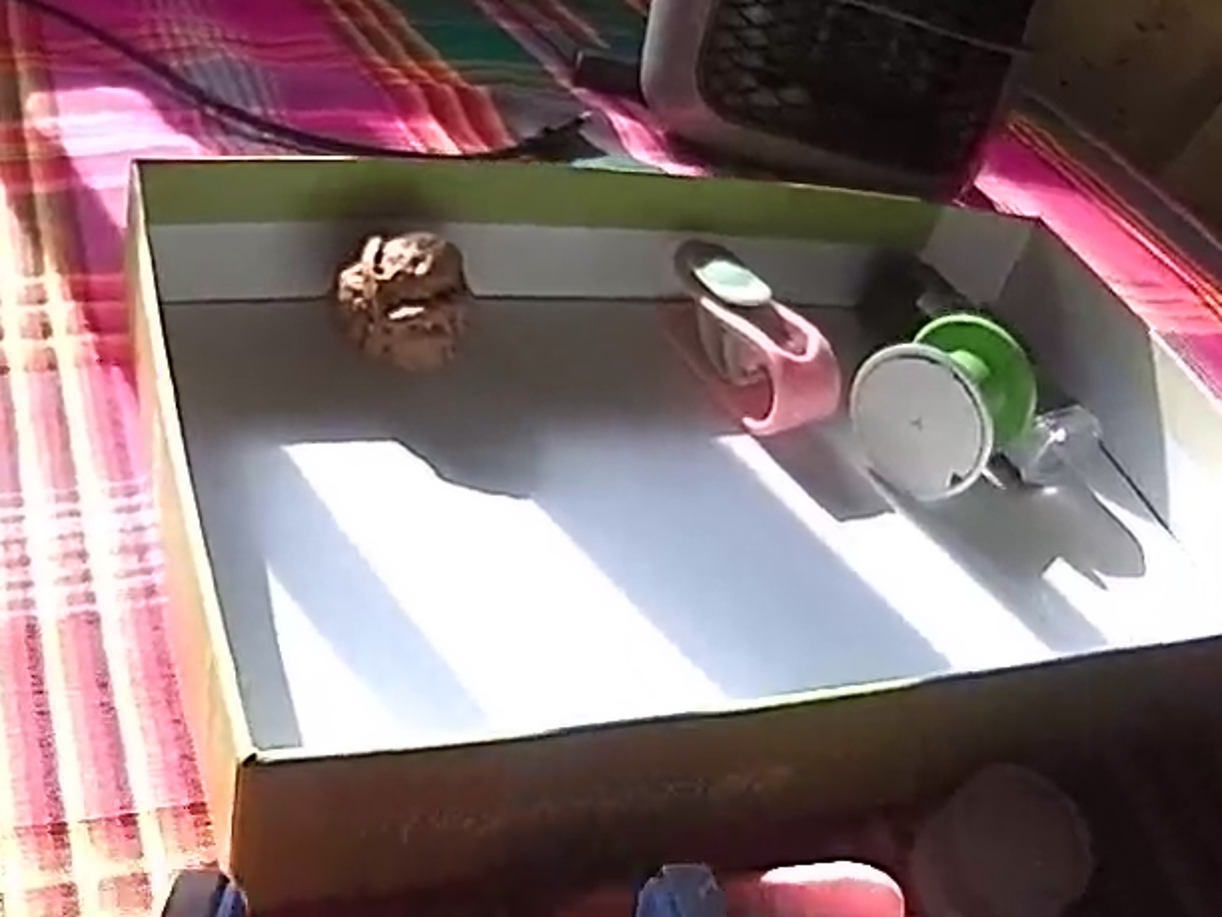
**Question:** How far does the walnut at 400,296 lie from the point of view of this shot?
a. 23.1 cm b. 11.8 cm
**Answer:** a

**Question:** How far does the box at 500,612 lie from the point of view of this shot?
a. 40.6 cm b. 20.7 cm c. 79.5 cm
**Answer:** b

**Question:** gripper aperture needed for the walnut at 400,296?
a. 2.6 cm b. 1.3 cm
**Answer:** a

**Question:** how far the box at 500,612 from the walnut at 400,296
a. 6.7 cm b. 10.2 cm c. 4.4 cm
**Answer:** a

